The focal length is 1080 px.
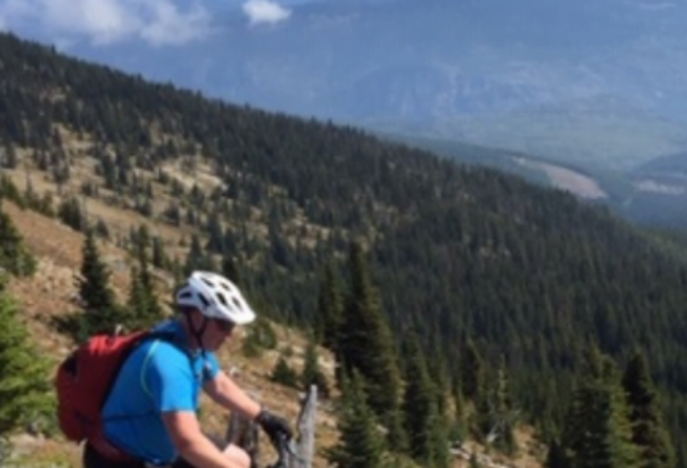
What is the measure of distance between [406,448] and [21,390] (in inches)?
1481

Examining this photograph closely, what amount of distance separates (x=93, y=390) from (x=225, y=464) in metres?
0.94

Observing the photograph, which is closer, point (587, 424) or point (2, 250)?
point (587, 424)

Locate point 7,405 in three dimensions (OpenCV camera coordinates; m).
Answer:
(-5.42, 2.82, 18.31)

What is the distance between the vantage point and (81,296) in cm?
5379

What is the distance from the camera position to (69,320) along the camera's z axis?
4638cm

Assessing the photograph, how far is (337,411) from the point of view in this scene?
53417 millimetres

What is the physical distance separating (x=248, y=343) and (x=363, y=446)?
29.9 meters

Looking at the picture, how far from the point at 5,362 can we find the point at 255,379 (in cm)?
3484

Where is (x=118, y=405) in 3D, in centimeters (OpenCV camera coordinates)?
(-140, 108, 698)

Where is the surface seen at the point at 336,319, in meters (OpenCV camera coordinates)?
(-0.38, 5.45, 69.22)

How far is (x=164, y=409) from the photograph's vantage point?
21.8ft

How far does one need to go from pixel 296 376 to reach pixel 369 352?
4512 mm

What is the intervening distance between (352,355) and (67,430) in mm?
54032

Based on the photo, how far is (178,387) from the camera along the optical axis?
22.0 feet

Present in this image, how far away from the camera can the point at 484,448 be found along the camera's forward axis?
76.0 meters

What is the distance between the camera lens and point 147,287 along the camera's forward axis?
2146 inches

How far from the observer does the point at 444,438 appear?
57.2 metres

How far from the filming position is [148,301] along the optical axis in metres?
51.4
